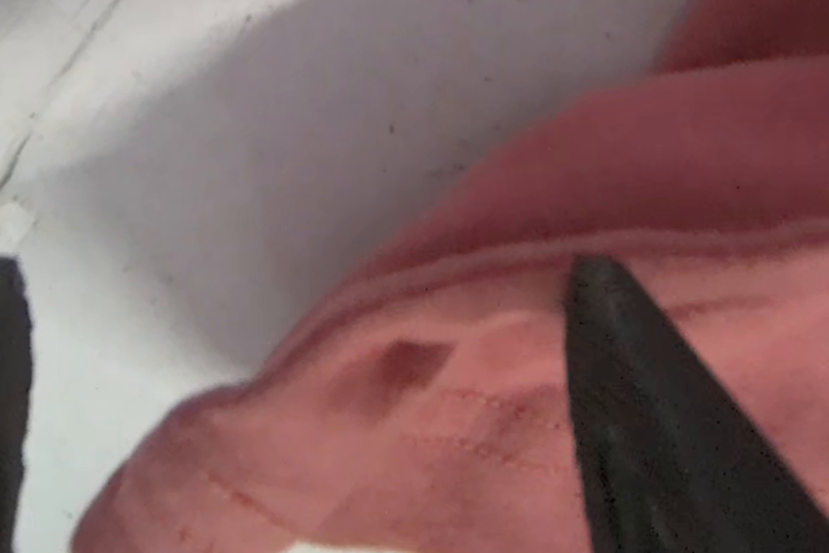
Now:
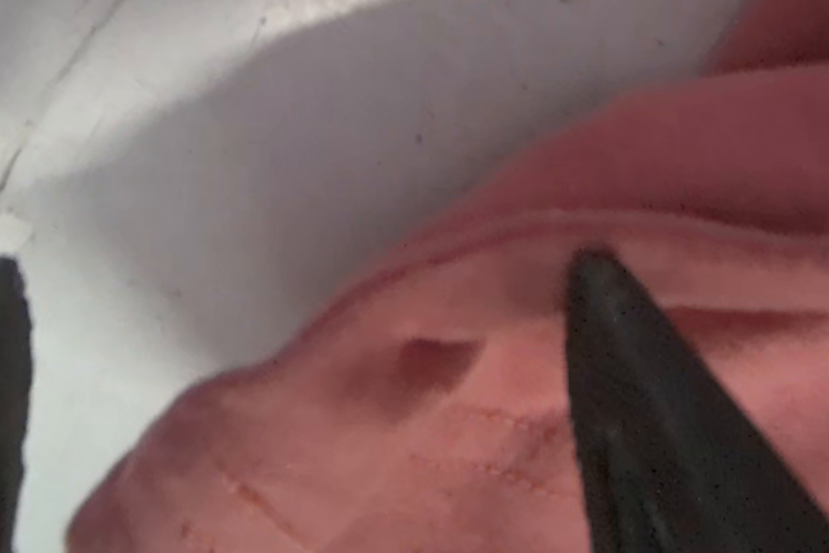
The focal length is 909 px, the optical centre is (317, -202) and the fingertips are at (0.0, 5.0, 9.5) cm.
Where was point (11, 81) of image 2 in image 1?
[18, 77]
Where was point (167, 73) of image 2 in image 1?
[161, 68]
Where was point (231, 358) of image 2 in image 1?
[222, 357]
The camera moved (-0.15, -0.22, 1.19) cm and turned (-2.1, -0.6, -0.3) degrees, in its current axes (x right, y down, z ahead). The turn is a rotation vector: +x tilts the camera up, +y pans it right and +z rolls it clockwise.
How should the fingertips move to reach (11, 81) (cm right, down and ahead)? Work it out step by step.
Match in image 1: (18, 77)
Lens distortion: small
Corrected for the turn = (18, 77) rotated by (2.1, 0.6, 0.3) degrees = (30, 39)
Disparity in y = 39 - 81 = -42 px
Pixels from centre = 39 - (-202) = 241 px
Depth = (focal length · move down - pixels from centre · move ahead) / disparity = (909 · (-0.22) - 241 · 1.19) / (-42) = (-199.98 - 286.79) / (-42) = -486.77 / (-42) = 11.6 cm
Right of the camera ≈ -3.9 cm
Down from the camera ≈ 3.4 cm
From the fingertips = (right, down, depth) - fingertips = (-3.9, 3.4, 11.6) - (0.0, 5.0, 9.5) = (-3.9, -1.6, 2.1) cm
Between the fingers? no
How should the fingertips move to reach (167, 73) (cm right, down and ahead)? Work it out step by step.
Match in image 1: (161, 68)
Lens distortion: small
Corrected for the turn = (161, 68) rotated by (2.1, 0.6, 0.3) degrees = (171, 31)
Disparity in y = 31 - 73 = -42 px
Pixels from centre = 31 - (-202) = 233 px
Depth = (focal length · move down - pixels from centre · move ahead) / disparity = (909 · (-0.22) - 233 · 1.19) / (-42) = (-199.98 - 277.27) / (-42) = -477.25 / (-42) = 11.4 cm
Right of the camera ≈ -1.9 cm
Down from the camera ≈ 3.2 cm
From the fingertips = (right, down, depth) - fingertips = (-1.9, 3.2, 11.4) - (0.0, 5.0, 9.5) = (-1.9, -1.8, 1.9) cm
Between the fingers? no
